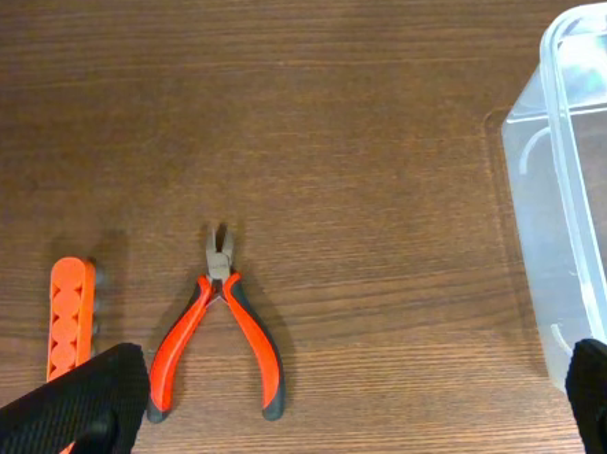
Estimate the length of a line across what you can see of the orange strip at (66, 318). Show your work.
Actual span ≈ 2.2 cm
Endpoints: (50, 318), (92, 319)
Span in pixels = √((92 - 50)² + (319 - 318)²) = 42 px
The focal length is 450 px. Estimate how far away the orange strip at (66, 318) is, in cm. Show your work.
Depth = focal length × actual span / span in pixels = 450 × 2.2 / 42 = 23.6 cm
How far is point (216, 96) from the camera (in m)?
0.286
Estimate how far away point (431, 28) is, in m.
0.294
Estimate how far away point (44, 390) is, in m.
0.071
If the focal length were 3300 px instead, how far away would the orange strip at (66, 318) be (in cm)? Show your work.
Depth = focal length × actual span / span in pixels = 3300 × 2.2 / 42 = 172.9 cm
